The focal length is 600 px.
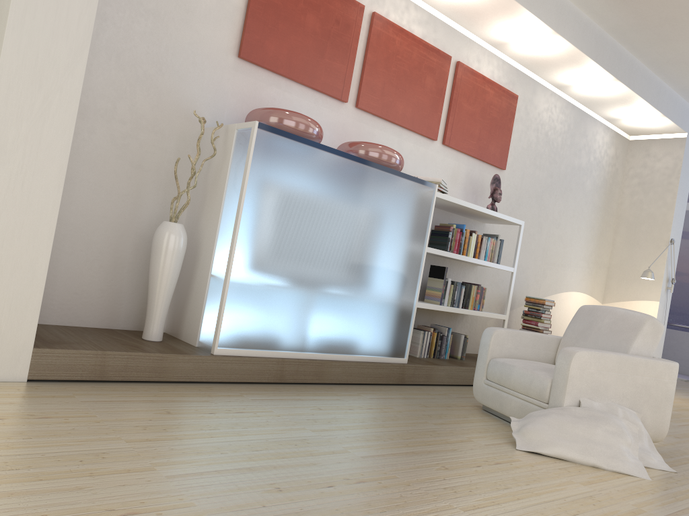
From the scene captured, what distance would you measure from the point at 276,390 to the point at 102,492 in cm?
183

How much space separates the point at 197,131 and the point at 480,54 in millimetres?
3162

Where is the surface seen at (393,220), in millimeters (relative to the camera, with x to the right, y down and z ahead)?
(353, -270, 4317)

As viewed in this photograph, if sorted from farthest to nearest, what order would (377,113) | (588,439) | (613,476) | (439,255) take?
(439,255) > (377,113) > (588,439) > (613,476)

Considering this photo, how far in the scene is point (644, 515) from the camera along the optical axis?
246 cm

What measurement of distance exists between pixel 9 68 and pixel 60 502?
6.34 feet

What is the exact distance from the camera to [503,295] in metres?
6.48

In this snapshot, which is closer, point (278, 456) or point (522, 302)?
point (278, 456)

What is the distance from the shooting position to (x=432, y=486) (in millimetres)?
2362

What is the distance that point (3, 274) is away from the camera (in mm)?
2701

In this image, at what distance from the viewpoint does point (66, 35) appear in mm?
2774

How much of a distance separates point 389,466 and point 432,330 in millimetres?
2759

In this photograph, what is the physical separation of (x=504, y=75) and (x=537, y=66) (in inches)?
16.6

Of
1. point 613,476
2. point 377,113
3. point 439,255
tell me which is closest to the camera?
point 613,476

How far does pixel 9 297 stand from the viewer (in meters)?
2.73

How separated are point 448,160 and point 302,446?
3742 mm

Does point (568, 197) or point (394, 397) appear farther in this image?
point (568, 197)

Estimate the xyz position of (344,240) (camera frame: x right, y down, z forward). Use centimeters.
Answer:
(0, -12, 403)

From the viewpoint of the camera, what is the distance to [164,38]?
3.79 meters

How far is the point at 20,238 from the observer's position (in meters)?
2.73

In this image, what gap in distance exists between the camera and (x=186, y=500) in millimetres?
1826

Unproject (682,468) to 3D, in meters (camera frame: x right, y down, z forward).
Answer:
(1.94, 1.21, 3.42)

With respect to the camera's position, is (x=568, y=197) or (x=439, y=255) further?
(x=568, y=197)
